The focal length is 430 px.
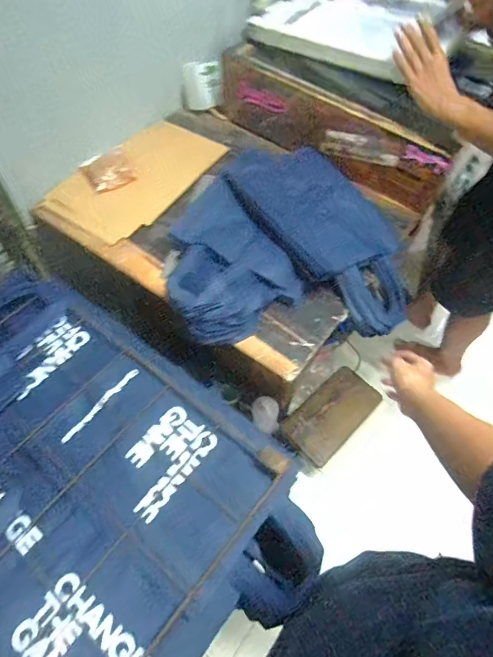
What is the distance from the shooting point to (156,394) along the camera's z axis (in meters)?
0.68

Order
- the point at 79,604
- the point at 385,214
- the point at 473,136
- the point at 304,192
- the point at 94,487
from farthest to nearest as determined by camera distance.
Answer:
the point at 385,214 > the point at 304,192 > the point at 473,136 > the point at 94,487 > the point at 79,604

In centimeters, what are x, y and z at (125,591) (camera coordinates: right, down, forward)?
(-15.4, 33.5, 54.2)

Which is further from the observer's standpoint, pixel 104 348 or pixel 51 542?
pixel 104 348

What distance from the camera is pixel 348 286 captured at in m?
0.82

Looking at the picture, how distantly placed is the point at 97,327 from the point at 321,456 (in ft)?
2.88

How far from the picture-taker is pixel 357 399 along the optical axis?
1420 millimetres

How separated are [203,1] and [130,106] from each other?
33.0 cm

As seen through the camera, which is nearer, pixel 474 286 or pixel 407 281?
pixel 474 286

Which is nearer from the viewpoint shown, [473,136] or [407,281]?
[473,136]

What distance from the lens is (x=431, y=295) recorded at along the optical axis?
1583 millimetres

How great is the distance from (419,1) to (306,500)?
4.663 feet

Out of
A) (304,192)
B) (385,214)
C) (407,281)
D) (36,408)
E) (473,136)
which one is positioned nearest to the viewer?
(36,408)

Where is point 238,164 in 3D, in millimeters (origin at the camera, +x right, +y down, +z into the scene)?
(-19, -383, 994)

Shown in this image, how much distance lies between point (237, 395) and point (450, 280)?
2.801 feet

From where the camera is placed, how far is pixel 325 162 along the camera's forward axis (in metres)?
0.99

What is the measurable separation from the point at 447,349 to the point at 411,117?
87.6cm

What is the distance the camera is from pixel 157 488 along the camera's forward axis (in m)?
0.60

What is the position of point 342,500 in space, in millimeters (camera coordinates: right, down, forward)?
(308, 552, 1367)

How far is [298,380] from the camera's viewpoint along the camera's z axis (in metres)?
1.54

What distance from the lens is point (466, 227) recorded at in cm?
135.7

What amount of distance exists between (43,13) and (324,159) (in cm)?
71.1

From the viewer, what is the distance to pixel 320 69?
0.98 meters
